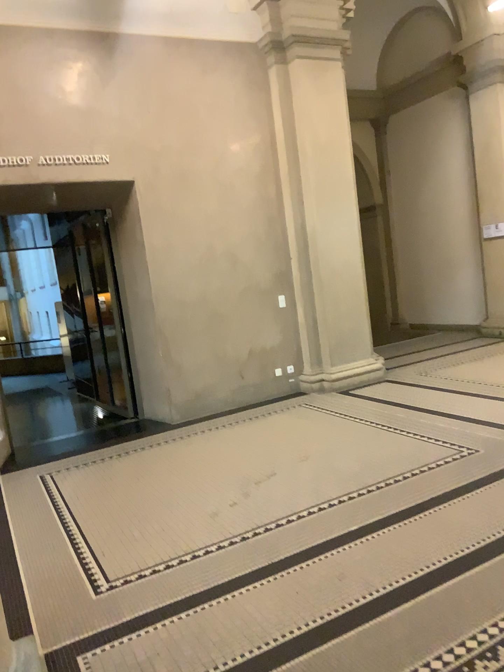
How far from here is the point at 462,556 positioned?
2832mm

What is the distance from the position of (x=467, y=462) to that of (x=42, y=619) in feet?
9.69

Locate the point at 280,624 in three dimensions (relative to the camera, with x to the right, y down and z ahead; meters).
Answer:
(0.13, 1.30, 2.45)

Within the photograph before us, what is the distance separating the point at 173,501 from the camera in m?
4.07

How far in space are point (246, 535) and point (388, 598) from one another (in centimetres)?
106

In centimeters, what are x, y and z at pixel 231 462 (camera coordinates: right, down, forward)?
(-17, 114, 477)

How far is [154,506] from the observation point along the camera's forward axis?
13.1 feet

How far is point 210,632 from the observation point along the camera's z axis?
2.46 meters

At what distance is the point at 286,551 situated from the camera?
312 centimetres

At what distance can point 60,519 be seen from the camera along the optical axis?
3.95 meters

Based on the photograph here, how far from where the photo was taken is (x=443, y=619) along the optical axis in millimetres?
2338

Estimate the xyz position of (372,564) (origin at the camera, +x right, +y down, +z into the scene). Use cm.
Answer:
(62, 120, 285)

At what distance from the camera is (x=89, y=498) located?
14.1 feet

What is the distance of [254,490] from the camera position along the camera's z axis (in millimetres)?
4062

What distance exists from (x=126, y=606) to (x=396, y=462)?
2292 millimetres
